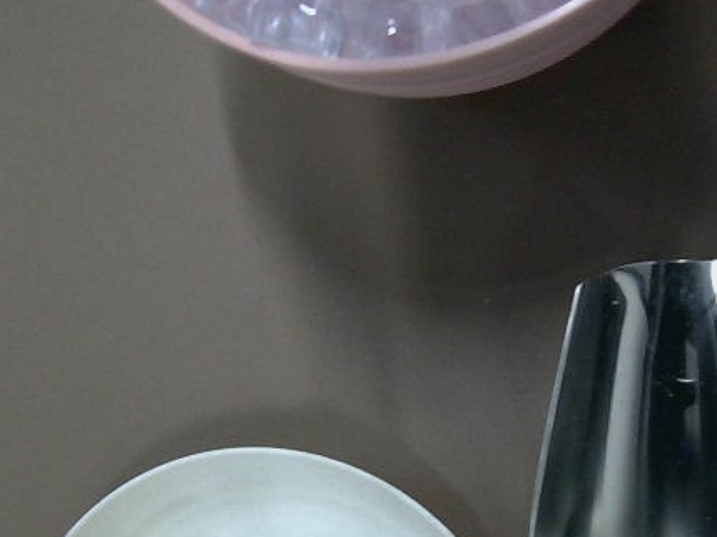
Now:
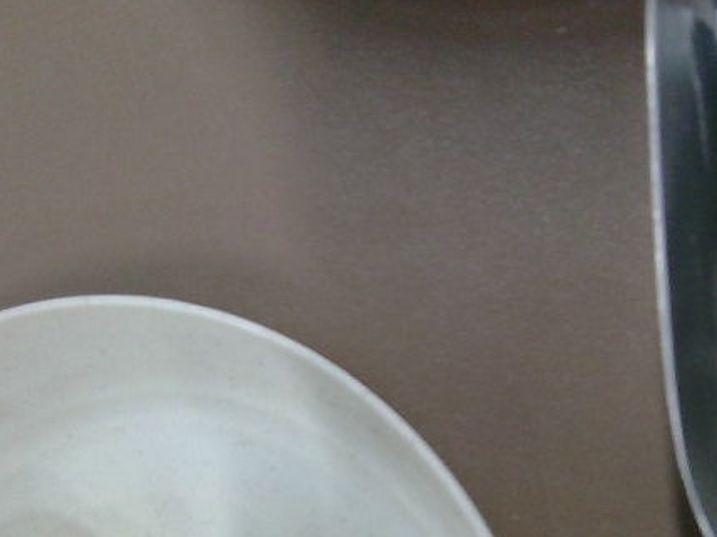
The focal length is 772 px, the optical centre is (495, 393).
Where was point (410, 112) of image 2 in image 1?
[437, 348]
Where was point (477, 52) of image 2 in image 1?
[476, 317]
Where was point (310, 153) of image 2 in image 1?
[379, 366]
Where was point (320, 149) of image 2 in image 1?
[385, 364]
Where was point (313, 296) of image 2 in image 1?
[377, 448]
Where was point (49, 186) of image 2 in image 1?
[226, 373]
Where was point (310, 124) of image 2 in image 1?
[379, 350]
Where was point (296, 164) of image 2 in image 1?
[371, 372]
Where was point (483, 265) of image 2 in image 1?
[474, 437]
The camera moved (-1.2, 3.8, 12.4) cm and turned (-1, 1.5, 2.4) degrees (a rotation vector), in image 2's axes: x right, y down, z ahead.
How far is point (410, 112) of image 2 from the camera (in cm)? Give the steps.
Same point in image 1: (437, 348)
Lens distortion: small
Without the rotation = (437, 348) rotated by (1, -1.5, -2.4) degrees = (414, 337)
Parallax in y = 337 - 112 = 225 px
Pixels from centre = 337 - 393 = -56 px
Depth = (focal length * move down - pixels from centre * move ahead) / parallax = (772 * 3.8 - (-56) * 12.4) / 225 = (2933.6 - (-694.4)) / 225 = 3628 / 225 = 16.1 cm
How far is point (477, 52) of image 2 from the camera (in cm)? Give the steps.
Same point in image 1: (476, 317)
Lens distortion: small
Without the rotation = (476, 317) rotated by (1, -1.5, -2.4) degrees = (452, 305)
Parallax in y = 305 - 52 = 253 px
Pixels from centre = 305 - 393 = -88 px
Depth = (focal length * move down - pixels from centre * move ahead) / parallax = (772 * 3.8 - (-88) * 12.4) / 253 = (2933.6 - (-1091.2)) / 253 = 4024.8 / 253 = 15.9 cm
